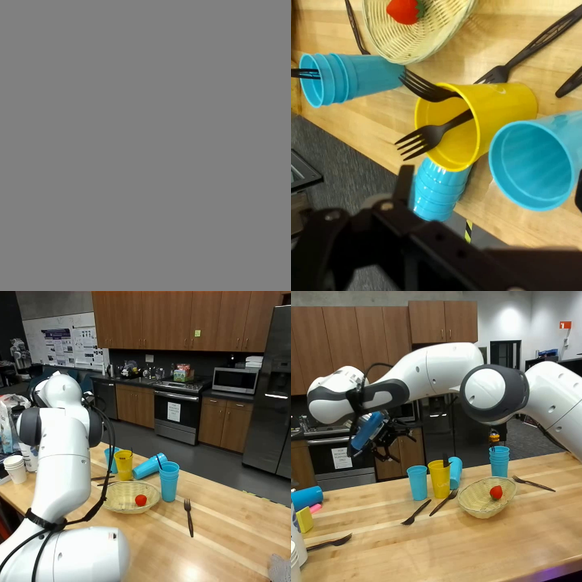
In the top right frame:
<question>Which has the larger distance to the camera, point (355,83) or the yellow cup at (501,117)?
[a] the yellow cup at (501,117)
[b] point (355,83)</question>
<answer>[b]</answer>
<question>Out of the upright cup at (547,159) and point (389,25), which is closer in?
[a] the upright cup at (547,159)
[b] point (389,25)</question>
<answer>[a]</answer>
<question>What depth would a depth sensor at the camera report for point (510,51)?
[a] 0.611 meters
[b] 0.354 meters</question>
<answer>[b]</answer>
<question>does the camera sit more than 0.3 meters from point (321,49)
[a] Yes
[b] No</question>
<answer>[a]</answer>
